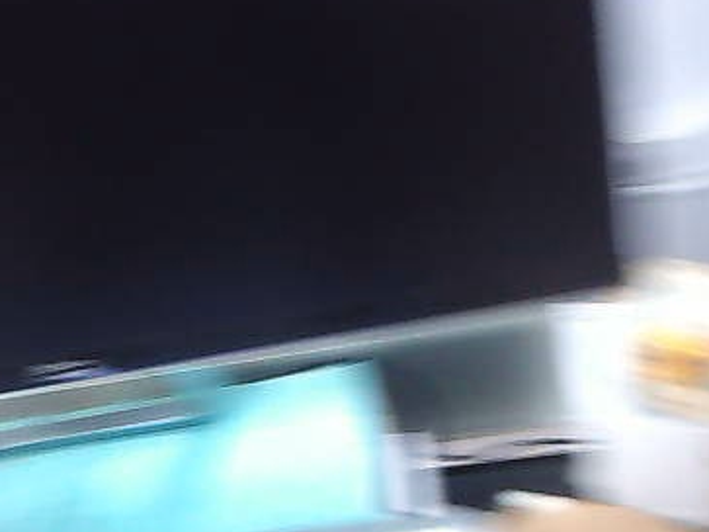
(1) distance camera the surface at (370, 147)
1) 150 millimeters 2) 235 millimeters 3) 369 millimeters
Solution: 3)
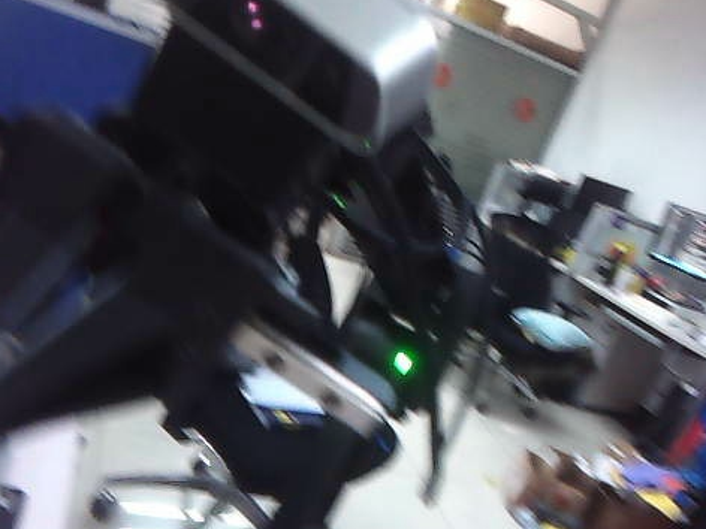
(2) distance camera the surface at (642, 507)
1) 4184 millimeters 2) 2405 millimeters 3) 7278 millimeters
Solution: 2)
